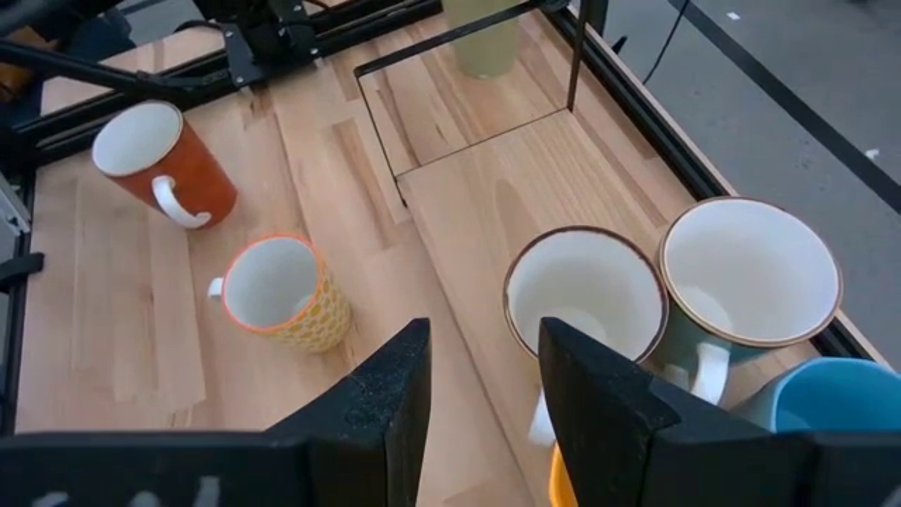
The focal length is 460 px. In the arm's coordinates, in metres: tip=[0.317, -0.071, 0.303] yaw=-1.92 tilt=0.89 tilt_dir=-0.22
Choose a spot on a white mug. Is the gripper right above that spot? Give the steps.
White mug: at (749, 275)
Going straight down, the gripper lands at: (517, 460)
Offset right in the picture ≈ 0.143 m
Offset up in the picture ≈ 0.083 m
Picture right, in the arm's axes = (cos(yaw), sin(yaw)) = (cos(-1.92), sin(-1.92)) = (-0.342, -0.940)
Picture up, in the arm's axes = (-sin(yaw), cos(yaw)) = (0.940, -0.342)
Move = offset right * picture right + offset up * picture up = 0.143 * (-0.342, -0.940) + 0.083 * (0.940, -0.342) = (0.029, -0.163) m
Target = tip + move = (0.317, -0.071) + (0.029, -0.163) = (0.346, -0.234) m
Length of the move = sqrt(0.029^2 + (-0.163)^2) = 0.166 m
Lined up (within 0.02 m)? 0.166 >= 0.02, so no
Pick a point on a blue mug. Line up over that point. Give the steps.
Blue mug: at (834, 413)
Going straight down, the gripper lands at: (517, 460)
Offset right in the picture ≈ 0.205 m
Offset up in the picture ≈ 0.019 m
Picture right, in the arm's axes = (cos(yaw), sin(yaw)) = (cos(-1.92), sin(-1.92)) = (-0.342, -0.940)
Picture up, in the arm's axes = (-sin(yaw), cos(yaw)) = (0.940, -0.342)
Move = offset right * picture right + offset up * picture up = 0.205 * (-0.342, -0.940) + 0.019 * (0.940, -0.342) = (-0.052, -0.199) m
Target = tip + move = (0.317, -0.071) + (-0.052, -0.199) = (0.265, -0.270) m
Length of the move = sqrt((-0.052)^2 + (-0.199)^2) = 0.206 m
Already lined up (within 0.02 m)? 0.206 >= 0.02, so no
